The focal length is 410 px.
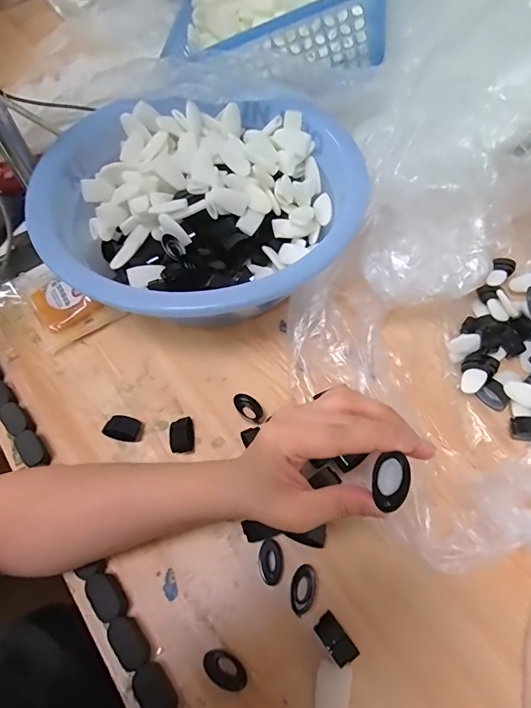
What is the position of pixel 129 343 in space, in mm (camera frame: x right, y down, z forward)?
(-150, -12, 463)

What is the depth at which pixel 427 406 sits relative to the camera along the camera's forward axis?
1.327 ft

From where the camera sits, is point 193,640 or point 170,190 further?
point 170,190

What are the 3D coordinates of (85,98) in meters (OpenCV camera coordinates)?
(-0.228, -0.325, 0.526)

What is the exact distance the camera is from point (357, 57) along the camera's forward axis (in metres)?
0.495

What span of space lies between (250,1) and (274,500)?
2.177 ft

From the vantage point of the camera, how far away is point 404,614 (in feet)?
1.067

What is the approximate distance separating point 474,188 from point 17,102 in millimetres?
497

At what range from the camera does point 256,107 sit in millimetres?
523

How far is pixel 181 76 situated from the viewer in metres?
0.484

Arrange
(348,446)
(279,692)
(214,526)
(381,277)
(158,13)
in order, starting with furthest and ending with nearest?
(158,13) > (381,277) > (214,526) > (279,692) > (348,446)

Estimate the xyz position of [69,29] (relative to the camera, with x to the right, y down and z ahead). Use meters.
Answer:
(-0.354, -0.586, 0.748)

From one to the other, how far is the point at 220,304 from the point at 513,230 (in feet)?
1.239

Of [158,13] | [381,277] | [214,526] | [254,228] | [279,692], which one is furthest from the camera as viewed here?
[158,13]

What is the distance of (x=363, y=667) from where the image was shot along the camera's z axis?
0.311 meters

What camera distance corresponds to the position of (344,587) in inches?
13.33

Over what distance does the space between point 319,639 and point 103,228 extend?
0.464 metres

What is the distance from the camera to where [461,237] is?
1.310 ft

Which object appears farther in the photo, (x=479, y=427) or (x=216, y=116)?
(x=216, y=116)

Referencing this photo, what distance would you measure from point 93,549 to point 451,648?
27.7 centimetres

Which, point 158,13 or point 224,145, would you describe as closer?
point 224,145

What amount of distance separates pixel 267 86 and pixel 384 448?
1.611ft

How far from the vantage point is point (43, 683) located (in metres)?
0.382
